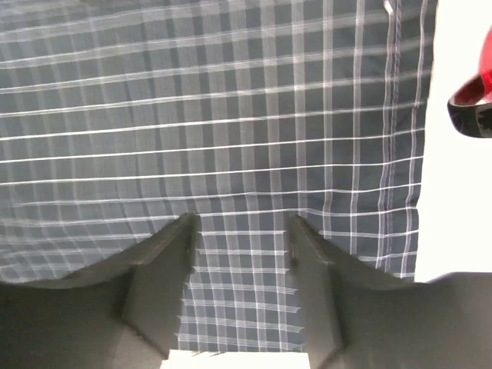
1. How far across, left or right, is the cloth located at <231, 115> from the jaws? Measure in cm. Use a full sentence.
I need to move sideways to line up with the cloth located at <231, 115>, and the move is 0.8 cm to the left.
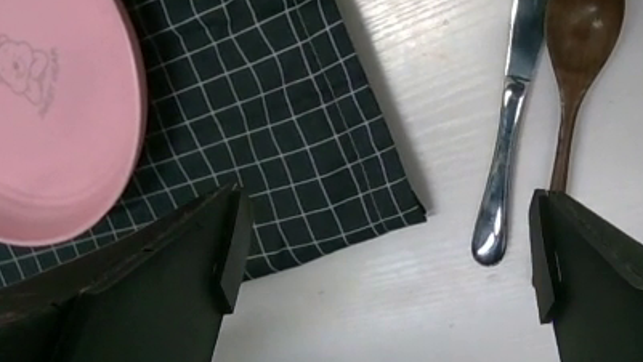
2. How far across, left or right, is the brown spoon located at <574, 55> from the jaws? Measure in cm. Use a full sentence.
I need to move sideways to line up with the brown spoon located at <574, 55>, and the move is 7.5 cm to the right.
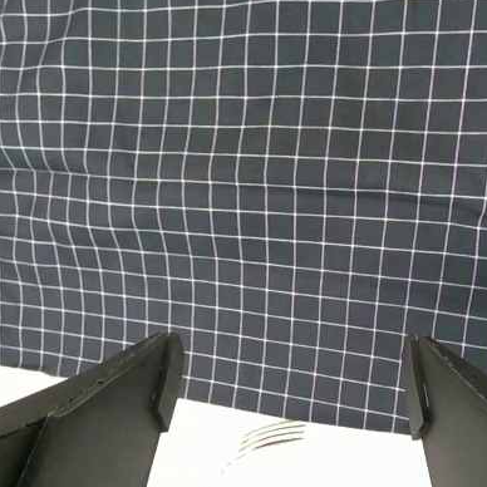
3. How far across, left or right, is the cloth located at <274, 173> from the jaws? Measure in cm. Use a full sentence.
I need to move sideways to line up with the cloth located at <274, 173>, and the move is 1.6 cm to the left.
